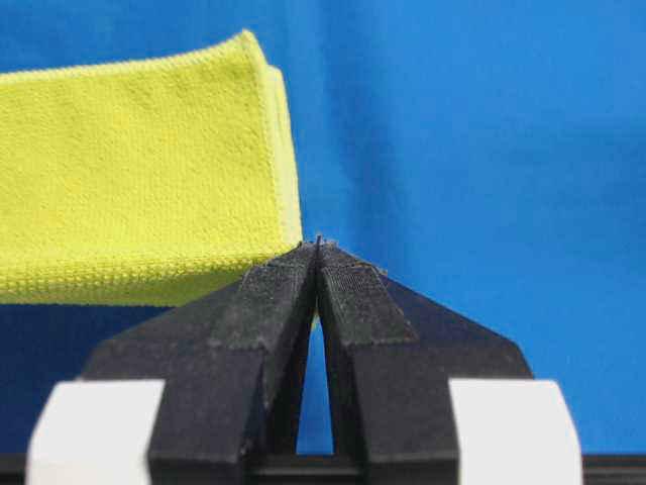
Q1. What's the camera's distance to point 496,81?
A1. ~20.3 centimeters.

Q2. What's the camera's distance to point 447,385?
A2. ~7.6 centimeters.

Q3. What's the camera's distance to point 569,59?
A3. ~20.6 centimeters.

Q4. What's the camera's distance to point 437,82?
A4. ~20.3 centimeters.

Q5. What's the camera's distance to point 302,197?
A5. ~19.2 centimeters.

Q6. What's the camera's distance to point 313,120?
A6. ~19.9 centimeters.

